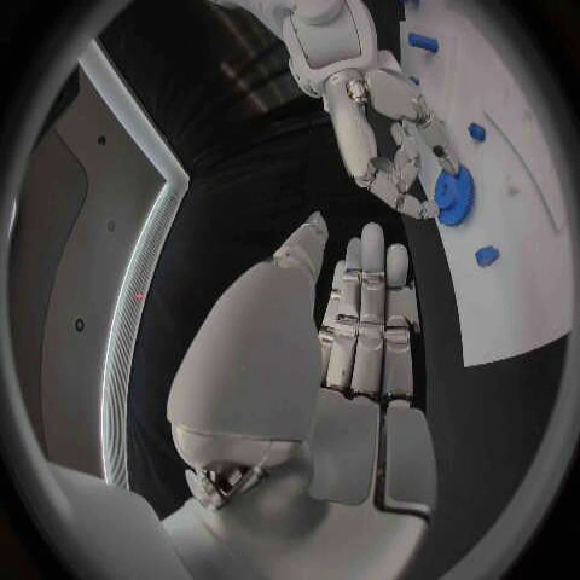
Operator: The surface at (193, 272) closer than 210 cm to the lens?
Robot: yes
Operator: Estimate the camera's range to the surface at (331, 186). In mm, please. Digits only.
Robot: 799
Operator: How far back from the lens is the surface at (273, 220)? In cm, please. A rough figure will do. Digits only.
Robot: 83
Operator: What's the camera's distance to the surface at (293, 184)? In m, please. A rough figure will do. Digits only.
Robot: 0.89
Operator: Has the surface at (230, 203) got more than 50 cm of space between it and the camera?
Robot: yes
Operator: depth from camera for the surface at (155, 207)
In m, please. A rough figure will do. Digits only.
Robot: 1.00
